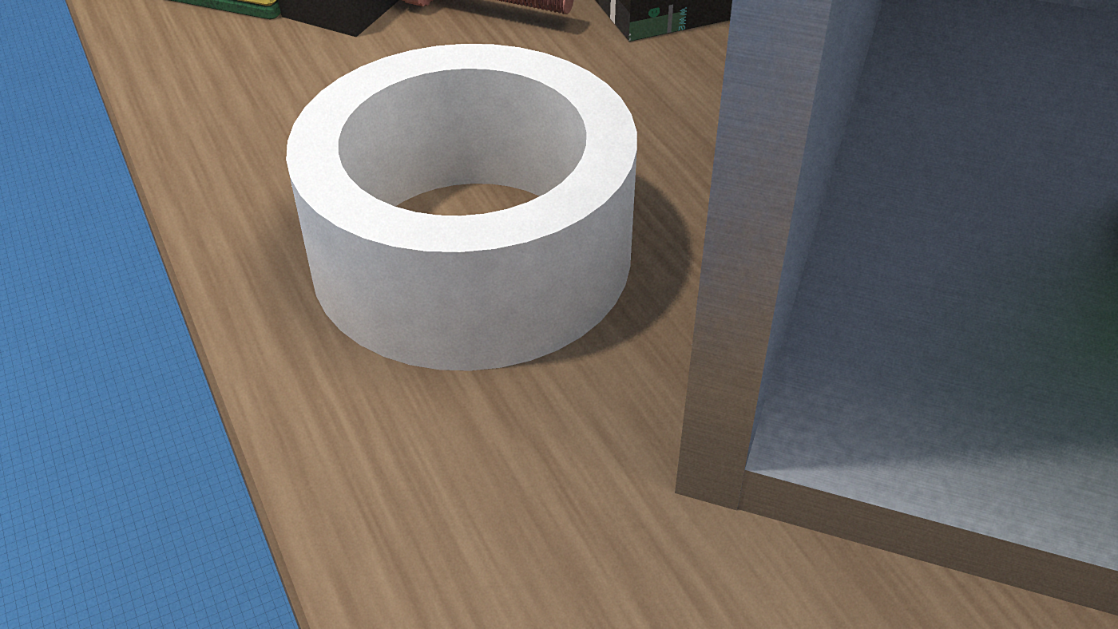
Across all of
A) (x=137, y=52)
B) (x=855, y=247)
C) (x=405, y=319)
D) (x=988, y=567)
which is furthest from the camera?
(x=137, y=52)

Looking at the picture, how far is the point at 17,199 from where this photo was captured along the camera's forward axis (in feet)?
4.511

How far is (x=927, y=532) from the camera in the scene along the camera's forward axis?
282mm

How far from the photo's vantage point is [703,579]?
0.940 feet

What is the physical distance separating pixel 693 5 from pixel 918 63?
98mm

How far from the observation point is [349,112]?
13.83 inches

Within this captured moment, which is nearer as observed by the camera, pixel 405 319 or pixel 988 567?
pixel 988 567

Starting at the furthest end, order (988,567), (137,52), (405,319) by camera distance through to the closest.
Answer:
1. (137,52)
2. (405,319)
3. (988,567)

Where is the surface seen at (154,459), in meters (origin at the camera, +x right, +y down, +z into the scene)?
(-0.395, 0.141, 1.089)

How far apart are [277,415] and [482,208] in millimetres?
110

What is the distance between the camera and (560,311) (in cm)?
33.3

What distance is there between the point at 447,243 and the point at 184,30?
0.239m

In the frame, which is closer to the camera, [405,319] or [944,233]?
[405,319]

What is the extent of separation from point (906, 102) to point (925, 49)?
0.039 meters

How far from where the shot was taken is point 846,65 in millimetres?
301

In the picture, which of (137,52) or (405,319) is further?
(137,52)

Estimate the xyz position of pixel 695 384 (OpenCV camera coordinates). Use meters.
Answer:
(0.034, 0.017, 0.273)

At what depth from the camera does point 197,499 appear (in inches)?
41.54

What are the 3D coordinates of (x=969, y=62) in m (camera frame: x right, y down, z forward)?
(0.157, -0.096, 0.427)

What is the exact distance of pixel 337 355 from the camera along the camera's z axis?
343 mm

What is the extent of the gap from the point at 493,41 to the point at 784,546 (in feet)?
0.871

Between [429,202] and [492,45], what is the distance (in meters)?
0.059

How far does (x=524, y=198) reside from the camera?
0.397m
